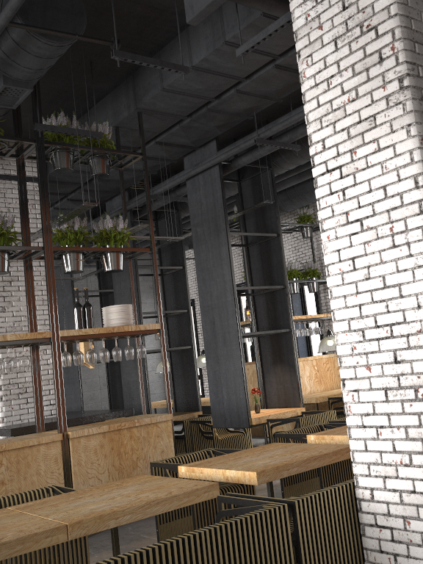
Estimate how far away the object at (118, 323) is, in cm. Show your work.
Opposite edges: (103, 325), (134, 321)
True size ≈ 34.6 cm
Apparent size = √((134 - 103)² + (325 - 321)²) = 31 px
Focal length ≈ 650 px
Distance from the camera = focal length · true size / apparent size = 650 · 34.6 / 31 = 725.5 cm
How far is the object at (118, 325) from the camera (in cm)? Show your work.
Opposite edges: (103, 325), (133, 324)
True size ≈ 33.4 cm
Apparent size = √((133 - 103)² + (325 - 324)²) = 30 px
Distance from the camera = focal length · true size / apparent size = 650 · 33.4 / 30 = 723.7 cm
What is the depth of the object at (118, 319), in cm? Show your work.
Opposite edges: (102, 320), (134, 320)
True size ≈ 35.3 cm
Apparent size = 134 - 102 = 32 px
Distance from the camera = focal length · true size / apparent size = 650 · 35.3 / 32 = 717.0 cm
